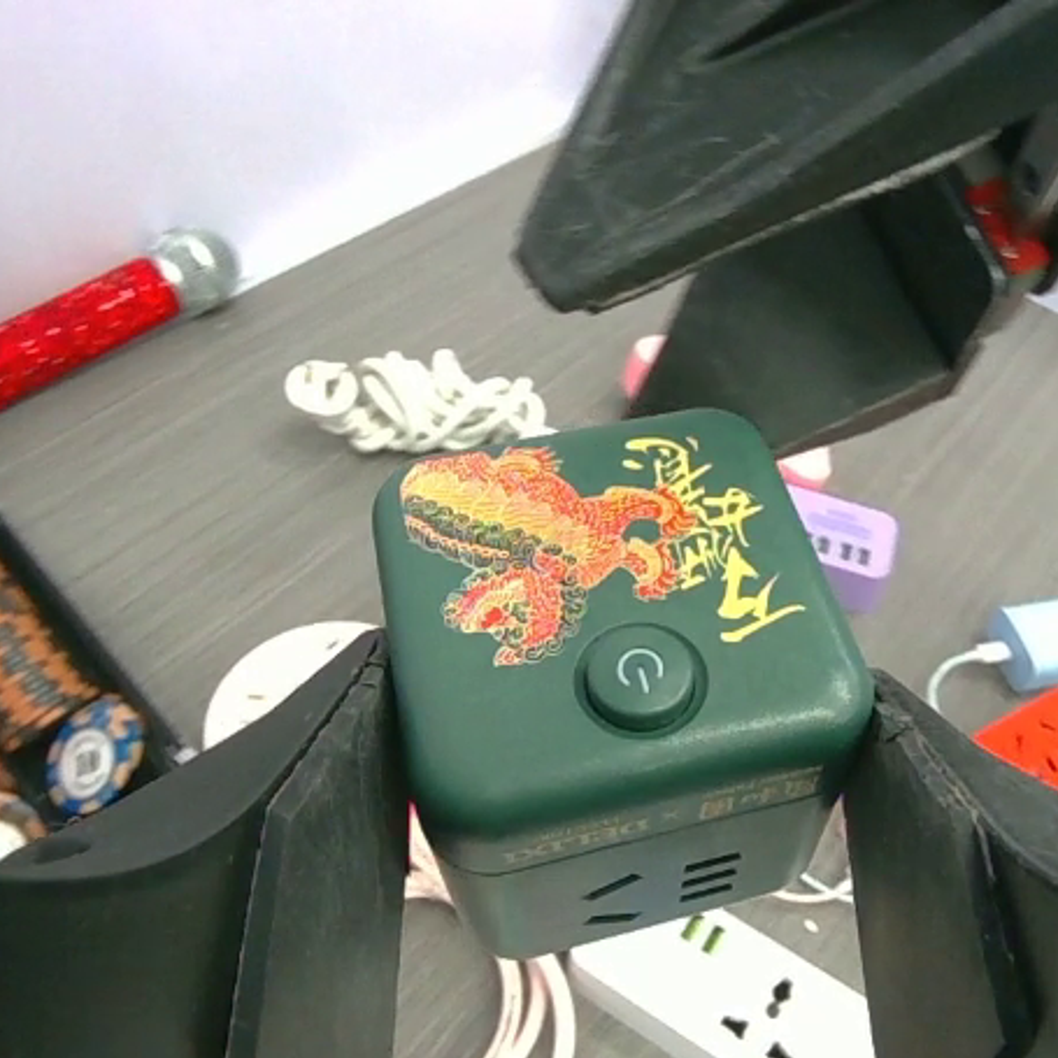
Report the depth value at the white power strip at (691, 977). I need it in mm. 378 mm
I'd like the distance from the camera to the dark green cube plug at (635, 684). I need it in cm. 11.3 cm
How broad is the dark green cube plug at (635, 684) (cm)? 5.4 cm
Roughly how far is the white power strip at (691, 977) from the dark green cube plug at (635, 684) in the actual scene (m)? 0.301 m
